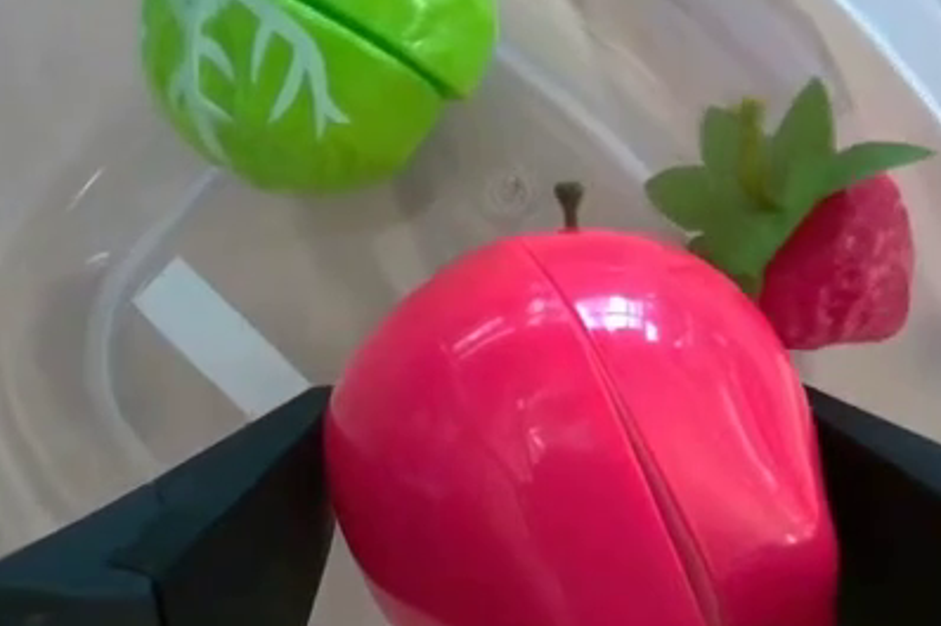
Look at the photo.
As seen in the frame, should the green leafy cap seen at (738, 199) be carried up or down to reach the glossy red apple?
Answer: down
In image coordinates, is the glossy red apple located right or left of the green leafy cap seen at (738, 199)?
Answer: left
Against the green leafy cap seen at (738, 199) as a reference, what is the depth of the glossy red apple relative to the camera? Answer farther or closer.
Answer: closer
